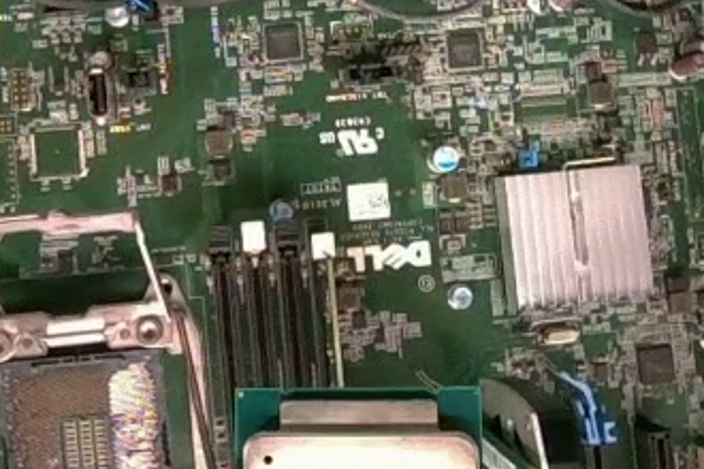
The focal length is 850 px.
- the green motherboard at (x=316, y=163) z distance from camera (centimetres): 26.9
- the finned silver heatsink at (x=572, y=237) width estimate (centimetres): 4.5
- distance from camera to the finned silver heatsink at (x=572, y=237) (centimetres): 26.3
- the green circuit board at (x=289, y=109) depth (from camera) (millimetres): 269
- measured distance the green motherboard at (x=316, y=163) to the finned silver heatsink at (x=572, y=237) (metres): 0.083
